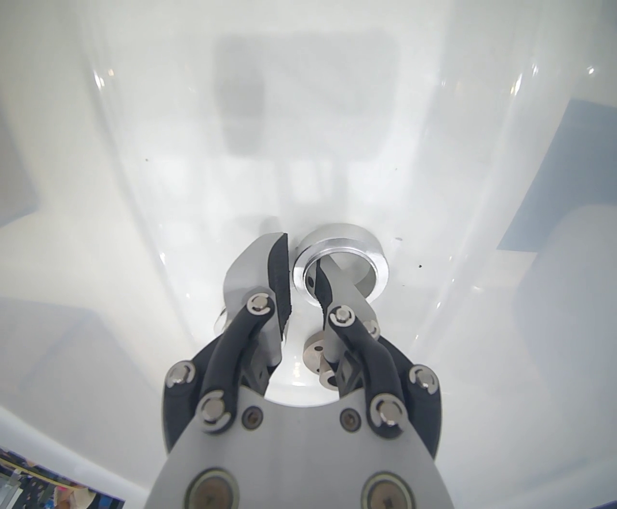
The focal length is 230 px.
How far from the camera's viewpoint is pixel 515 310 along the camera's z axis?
0.14m

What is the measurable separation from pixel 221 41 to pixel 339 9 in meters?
0.04

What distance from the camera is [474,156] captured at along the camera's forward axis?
9.5 cm

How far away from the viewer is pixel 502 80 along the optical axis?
7.8 centimetres

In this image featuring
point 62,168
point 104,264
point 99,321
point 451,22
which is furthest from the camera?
point 99,321

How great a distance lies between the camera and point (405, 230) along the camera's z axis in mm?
117

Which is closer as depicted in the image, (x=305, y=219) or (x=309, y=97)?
(x=309, y=97)

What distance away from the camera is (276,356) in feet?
0.31

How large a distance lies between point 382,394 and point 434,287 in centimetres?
9.5

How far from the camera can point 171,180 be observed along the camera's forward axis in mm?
112

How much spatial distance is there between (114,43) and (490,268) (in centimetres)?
20.7

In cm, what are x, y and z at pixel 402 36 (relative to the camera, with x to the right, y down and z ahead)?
(3.6, -7.7, 7.5)

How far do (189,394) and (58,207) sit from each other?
14.4cm

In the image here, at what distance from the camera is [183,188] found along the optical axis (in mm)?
114

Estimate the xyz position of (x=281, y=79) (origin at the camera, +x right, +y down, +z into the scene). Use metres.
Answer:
(-0.007, -0.068, 0.086)

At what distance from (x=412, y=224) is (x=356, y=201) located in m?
0.03

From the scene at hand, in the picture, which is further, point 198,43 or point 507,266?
point 507,266

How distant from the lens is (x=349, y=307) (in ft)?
0.31

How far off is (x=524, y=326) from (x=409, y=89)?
177mm

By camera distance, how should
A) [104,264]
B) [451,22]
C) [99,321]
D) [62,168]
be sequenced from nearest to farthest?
1. [451,22]
2. [62,168]
3. [104,264]
4. [99,321]

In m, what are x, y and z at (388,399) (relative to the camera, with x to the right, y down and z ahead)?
(0.024, 0.038, 0.061)

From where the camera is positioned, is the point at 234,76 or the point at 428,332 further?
the point at 428,332

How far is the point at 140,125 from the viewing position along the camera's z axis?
9.9 cm
